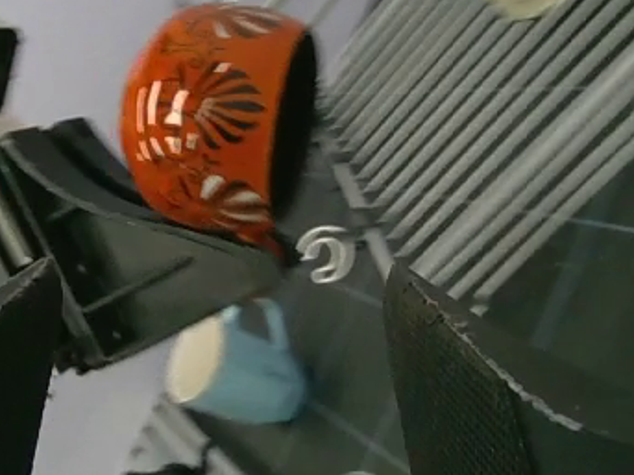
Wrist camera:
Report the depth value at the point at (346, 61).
86 cm

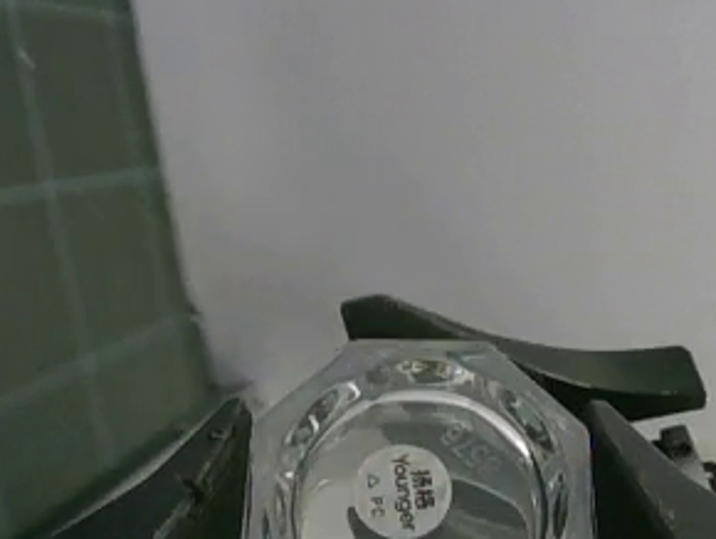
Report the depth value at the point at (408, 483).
13 cm

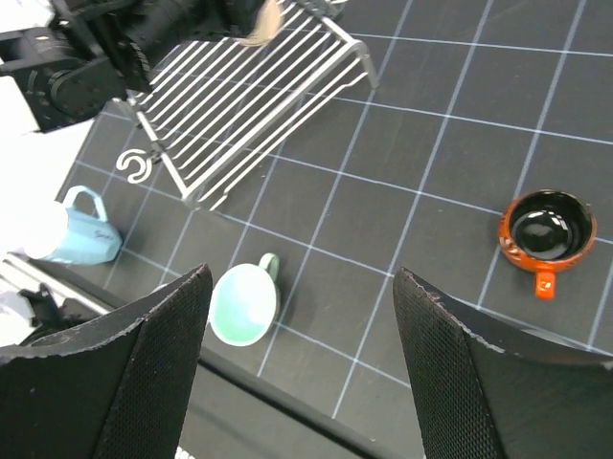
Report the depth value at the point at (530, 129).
43 cm

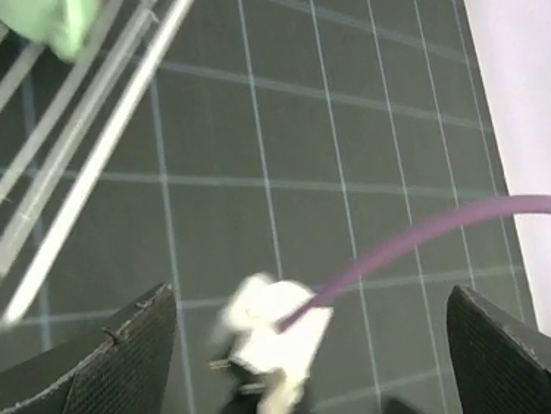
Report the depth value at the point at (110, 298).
44 cm

